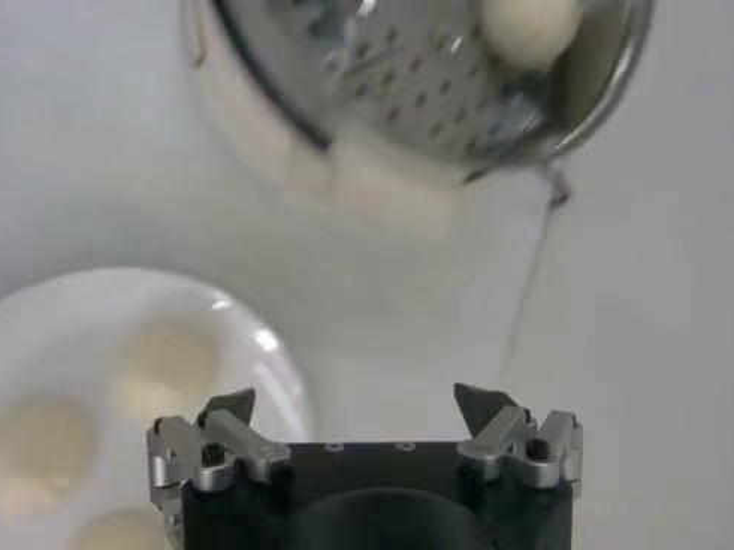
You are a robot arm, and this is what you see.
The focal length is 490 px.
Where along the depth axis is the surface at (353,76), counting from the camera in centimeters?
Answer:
The depth is 32.3 centimetres.
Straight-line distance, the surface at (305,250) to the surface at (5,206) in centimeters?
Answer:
About 24.4 centimetres.
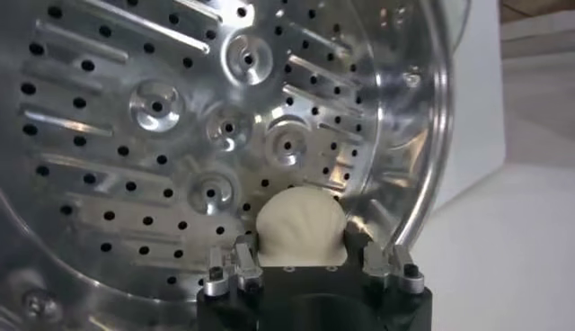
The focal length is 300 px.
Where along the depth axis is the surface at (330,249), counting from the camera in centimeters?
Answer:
The depth is 21.9 centimetres.
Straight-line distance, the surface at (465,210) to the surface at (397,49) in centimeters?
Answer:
About 43.8 centimetres.
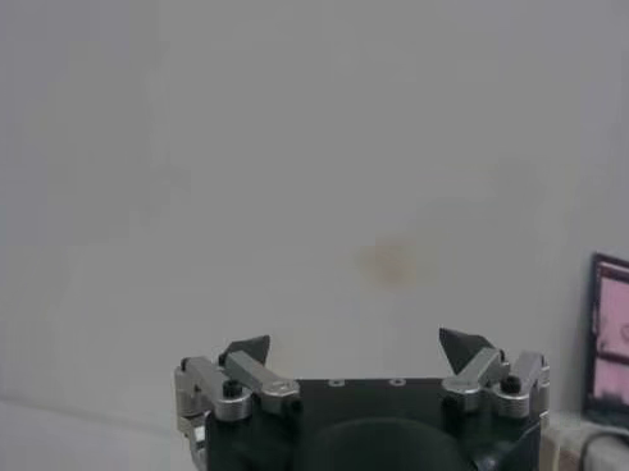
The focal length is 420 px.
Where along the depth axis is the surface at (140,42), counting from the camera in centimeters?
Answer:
The depth is 64.5 centimetres.
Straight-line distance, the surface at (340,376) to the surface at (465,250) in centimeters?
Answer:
About 27.4 centimetres.
